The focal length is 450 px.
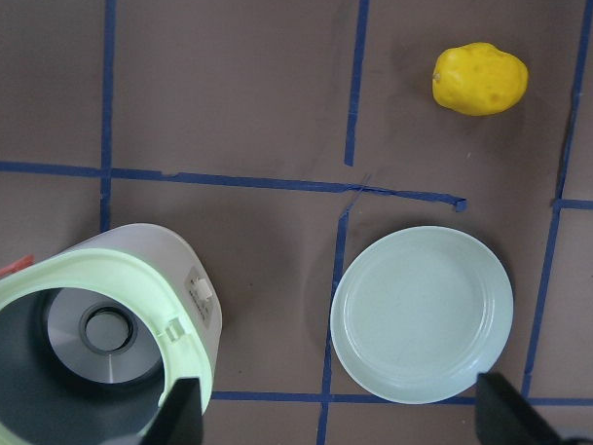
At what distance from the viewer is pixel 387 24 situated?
1.482 ft

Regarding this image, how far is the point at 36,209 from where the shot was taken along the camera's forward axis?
0.460 metres

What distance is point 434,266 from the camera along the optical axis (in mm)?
488

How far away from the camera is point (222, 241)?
477 mm

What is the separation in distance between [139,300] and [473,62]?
349mm

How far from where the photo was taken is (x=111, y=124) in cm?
45.0

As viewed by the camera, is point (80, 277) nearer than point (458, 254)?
Yes

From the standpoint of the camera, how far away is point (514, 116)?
476mm

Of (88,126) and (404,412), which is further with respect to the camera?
(404,412)

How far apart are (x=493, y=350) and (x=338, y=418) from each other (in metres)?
0.190

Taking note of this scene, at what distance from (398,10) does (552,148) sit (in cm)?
22.2

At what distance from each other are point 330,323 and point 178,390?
350 millimetres

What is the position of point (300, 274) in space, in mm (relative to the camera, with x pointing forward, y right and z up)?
(490, 4, -56)

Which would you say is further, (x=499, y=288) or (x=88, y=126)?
(x=499, y=288)

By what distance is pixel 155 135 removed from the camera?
1.493 feet

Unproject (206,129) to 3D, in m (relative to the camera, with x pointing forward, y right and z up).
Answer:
(0.457, -0.090, 0.094)

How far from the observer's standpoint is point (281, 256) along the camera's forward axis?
1.591 feet

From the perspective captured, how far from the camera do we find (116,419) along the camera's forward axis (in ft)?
1.292

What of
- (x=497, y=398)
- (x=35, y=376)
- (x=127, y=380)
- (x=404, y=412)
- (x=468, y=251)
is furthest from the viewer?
(x=404, y=412)

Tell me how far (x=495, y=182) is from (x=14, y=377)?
494mm

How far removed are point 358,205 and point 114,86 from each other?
0.273 m

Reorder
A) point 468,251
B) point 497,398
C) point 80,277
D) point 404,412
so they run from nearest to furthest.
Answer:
point 497,398 < point 80,277 < point 468,251 < point 404,412

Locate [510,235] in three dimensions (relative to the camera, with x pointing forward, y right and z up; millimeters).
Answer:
(499, 237, -14)
